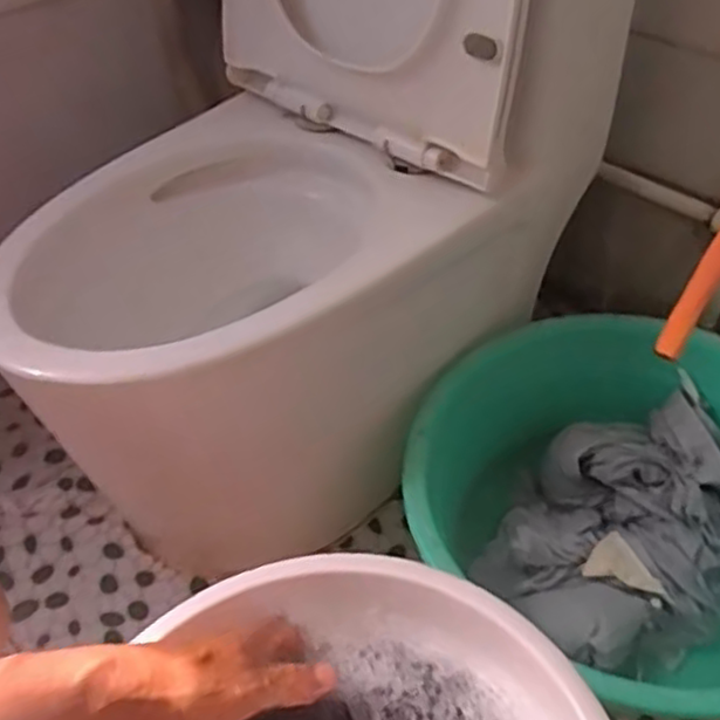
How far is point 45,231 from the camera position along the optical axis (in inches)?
30.73

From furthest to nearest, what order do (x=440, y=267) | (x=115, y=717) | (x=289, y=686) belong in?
1. (x=440, y=267)
2. (x=289, y=686)
3. (x=115, y=717)

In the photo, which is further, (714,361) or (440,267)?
(714,361)

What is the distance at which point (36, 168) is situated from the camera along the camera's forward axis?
109.3 cm

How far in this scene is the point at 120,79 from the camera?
1.10 metres

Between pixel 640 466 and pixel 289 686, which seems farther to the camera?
pixel 640 466

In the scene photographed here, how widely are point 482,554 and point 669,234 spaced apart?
0.51 m

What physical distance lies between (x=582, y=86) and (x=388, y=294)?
31.7 cm

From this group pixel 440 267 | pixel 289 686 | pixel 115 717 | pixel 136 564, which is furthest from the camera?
pixel 136 564

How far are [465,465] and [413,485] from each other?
140mm

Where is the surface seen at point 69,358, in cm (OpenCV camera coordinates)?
(-23.8, -0.1, 66.7)

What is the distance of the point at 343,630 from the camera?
546mm

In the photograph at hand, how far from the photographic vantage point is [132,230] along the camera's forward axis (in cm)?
84.2

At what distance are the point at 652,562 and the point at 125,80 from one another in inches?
35.79

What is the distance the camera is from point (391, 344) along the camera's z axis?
0.81 meters

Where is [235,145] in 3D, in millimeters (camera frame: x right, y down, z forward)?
(-138, -239, 897)

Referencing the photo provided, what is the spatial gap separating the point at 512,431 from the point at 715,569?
264 millimetres

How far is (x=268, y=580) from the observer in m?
0.53

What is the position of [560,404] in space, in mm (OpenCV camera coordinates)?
(241, 53, 945)

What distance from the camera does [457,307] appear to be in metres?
0.84

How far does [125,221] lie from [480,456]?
0.47 meters

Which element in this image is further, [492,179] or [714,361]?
[714,361]

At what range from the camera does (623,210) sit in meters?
1.06
